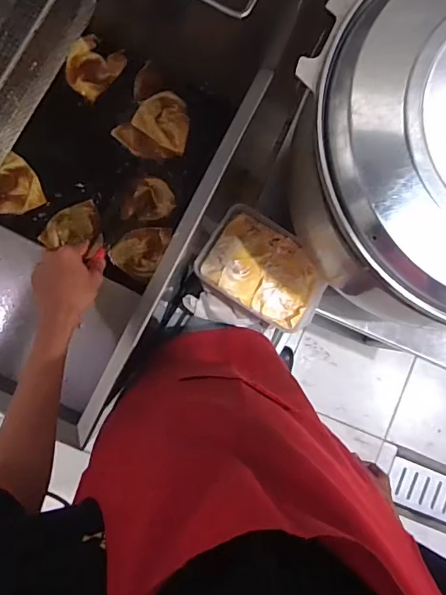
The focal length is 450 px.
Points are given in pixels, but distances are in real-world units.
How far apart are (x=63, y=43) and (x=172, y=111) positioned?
26.2 centimetres

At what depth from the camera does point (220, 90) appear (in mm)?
779

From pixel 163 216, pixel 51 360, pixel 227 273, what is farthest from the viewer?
pixel 227 273

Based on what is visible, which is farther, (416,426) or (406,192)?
(416,426)

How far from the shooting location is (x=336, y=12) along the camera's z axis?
0.56 meters

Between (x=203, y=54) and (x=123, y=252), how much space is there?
359 mm

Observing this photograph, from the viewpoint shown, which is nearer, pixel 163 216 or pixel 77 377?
pixel 77 377

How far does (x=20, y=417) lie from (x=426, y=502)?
4.600ft

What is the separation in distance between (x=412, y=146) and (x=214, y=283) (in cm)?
45.4

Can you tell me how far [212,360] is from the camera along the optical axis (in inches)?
29.36

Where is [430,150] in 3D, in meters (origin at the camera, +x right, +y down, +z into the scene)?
(0.237, -0.169, 0.517)

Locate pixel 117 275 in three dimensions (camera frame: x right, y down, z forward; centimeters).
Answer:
(-18.0, -3.8, 77.1)

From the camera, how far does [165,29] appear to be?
2.481 ft

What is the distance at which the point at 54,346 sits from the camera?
0.52 m

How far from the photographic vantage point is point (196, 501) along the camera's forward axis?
279 mm

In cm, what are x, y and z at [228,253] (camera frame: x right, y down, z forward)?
(1.1, -8.5, 87.6)

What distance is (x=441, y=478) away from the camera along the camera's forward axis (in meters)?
1.44

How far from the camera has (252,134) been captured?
1021mm

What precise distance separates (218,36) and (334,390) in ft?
3.58

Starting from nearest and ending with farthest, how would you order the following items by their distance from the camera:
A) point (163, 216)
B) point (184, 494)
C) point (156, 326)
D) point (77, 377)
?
point (184, 494)
point (77, 377)
point (163, 216)
point (156, 326)

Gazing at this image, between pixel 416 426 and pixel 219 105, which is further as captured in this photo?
pixel 416 426

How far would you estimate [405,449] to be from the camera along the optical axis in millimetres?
1449

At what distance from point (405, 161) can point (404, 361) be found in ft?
3.60
